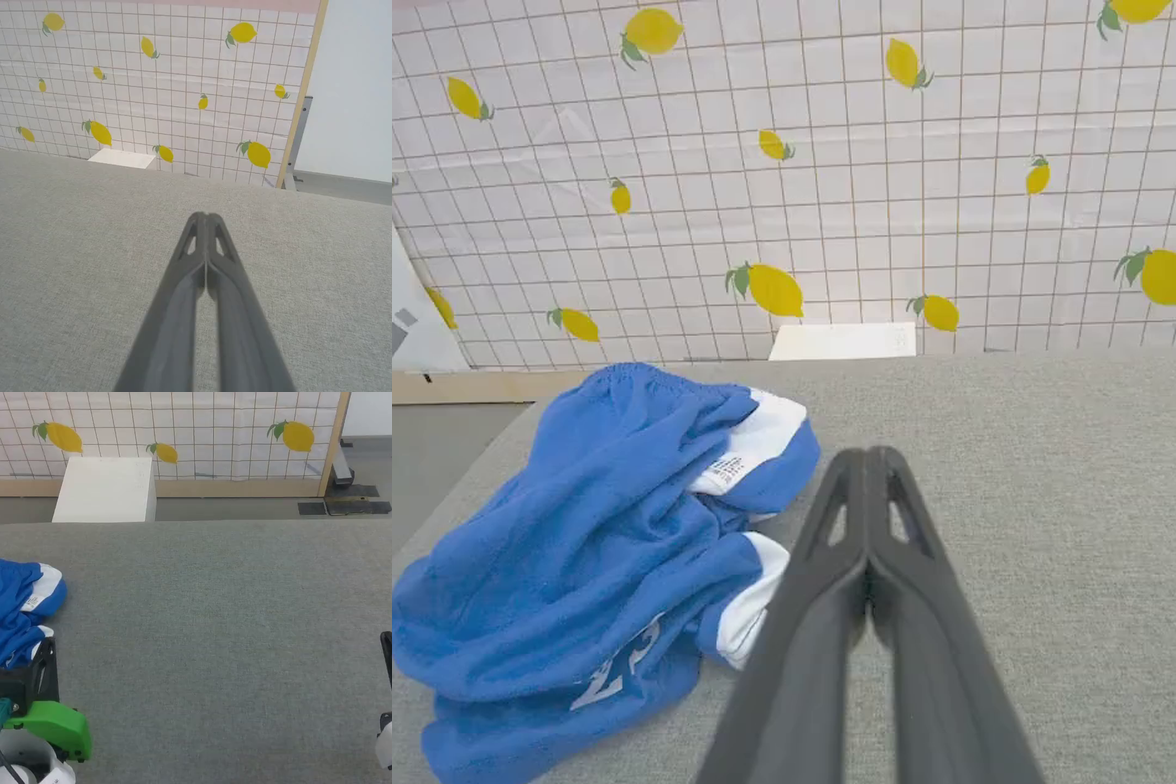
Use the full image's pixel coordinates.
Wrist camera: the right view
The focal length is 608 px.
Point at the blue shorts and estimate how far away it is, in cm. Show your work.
Location: (586, 557)
Opposite edges: (397, 666), (816, 441)
Apparent size = √((816 - 397)² + (666 - 441)²) = 476 px
Real size ≈ 19.1 cm
Distance = focal length · real size / apparent size = 608 · 19.1 / 476 = 24.4 cm
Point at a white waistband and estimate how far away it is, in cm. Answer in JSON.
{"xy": [768, 430], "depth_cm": 30.6}
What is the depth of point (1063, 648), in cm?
24.2
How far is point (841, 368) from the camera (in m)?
0.45
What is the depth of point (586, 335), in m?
1.01
